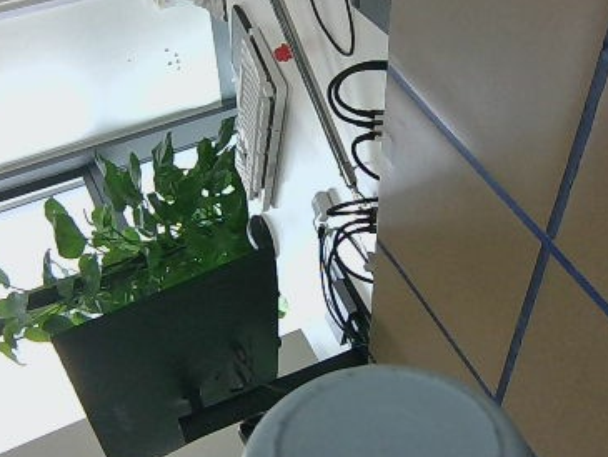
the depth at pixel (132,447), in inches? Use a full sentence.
Relative to the camera, pixel (132,447) sits at a depth of 51.6 in.
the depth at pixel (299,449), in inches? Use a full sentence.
Relative to the camera, pixel (299,449) sits at a depth of 5.7 in.
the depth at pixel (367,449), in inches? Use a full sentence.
Relative to the camera, pixel (367,449) sits at a depth of 5.6 in.
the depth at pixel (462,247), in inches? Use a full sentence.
Relative to the camera, pixel (462,247) sits at a depth of 27.5 in.
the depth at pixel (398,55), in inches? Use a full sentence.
Relative to the camera, pixel (398,55) sits at a depth of 26.8 in.
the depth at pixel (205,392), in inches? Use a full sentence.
Relative to the camera, pixel (205,392) sits at a depth of 49.9 in.
